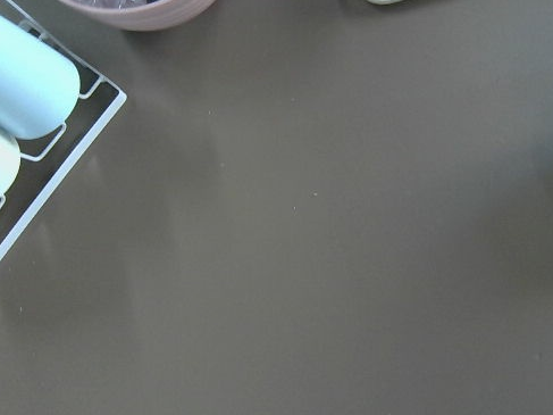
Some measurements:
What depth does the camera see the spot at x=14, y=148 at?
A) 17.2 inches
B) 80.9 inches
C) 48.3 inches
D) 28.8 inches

A

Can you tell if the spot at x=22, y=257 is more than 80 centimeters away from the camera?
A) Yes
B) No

B

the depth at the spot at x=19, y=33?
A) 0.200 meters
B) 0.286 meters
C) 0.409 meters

C

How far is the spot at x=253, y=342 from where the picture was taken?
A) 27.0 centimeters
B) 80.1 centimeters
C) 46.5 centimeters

C

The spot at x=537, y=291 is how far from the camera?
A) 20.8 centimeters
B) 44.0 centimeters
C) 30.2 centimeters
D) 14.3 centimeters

B

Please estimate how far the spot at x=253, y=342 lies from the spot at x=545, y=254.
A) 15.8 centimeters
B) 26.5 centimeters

B

